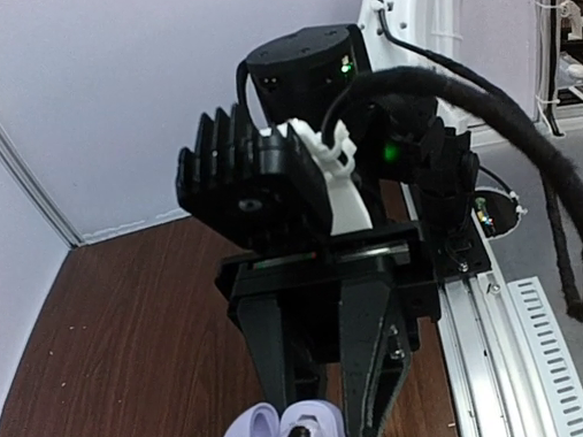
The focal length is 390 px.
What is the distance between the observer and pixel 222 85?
1.961 feet

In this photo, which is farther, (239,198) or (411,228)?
(411,228)

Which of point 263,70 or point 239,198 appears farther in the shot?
point 263,70

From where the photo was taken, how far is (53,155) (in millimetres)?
686

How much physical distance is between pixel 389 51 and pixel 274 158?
22.2cm

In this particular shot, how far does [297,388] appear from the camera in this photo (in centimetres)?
16.7

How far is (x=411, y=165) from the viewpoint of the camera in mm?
257

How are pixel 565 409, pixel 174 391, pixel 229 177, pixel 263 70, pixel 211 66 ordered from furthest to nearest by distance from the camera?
pixel 211 66 > pixel 174 391 > pixel 565 409 > pixel 263 70 > pixel 229 177

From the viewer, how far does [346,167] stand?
0.139 meters

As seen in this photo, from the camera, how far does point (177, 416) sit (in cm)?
40.1

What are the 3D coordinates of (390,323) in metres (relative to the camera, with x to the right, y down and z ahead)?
(0.038, 0.041, 0.142)

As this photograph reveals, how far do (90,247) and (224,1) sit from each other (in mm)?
548

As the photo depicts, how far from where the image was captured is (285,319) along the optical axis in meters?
0.153

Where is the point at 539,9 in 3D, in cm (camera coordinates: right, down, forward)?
(37.0, -33.1, 45.1)

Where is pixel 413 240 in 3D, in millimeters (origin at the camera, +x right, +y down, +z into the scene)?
(51, 9, 155)

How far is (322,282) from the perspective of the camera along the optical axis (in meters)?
0.150

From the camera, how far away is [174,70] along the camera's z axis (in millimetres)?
581

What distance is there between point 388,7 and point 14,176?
786 millimetres

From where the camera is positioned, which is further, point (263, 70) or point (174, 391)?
point (174, 391)

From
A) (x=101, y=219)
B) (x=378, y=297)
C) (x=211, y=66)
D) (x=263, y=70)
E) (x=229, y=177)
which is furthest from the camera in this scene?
(x=101, y=219)

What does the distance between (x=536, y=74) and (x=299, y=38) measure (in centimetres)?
53.4

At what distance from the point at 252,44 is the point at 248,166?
524 millimetres

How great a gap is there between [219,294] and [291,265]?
385 millimetres
